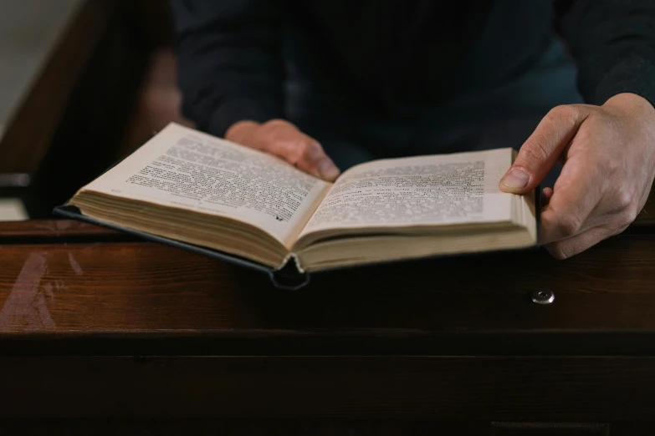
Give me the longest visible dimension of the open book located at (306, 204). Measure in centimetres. around 25.0 cm
